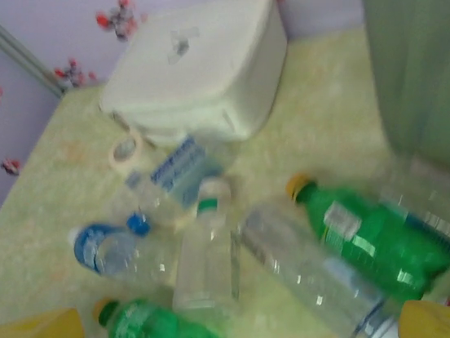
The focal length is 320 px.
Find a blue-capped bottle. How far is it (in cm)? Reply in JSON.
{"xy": [134, 253], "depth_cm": 36.8}
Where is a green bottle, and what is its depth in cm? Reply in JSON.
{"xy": [390, 252], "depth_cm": 25.6}
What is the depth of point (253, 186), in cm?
40.9
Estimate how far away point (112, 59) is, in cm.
68.5
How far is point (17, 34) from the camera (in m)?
0.683
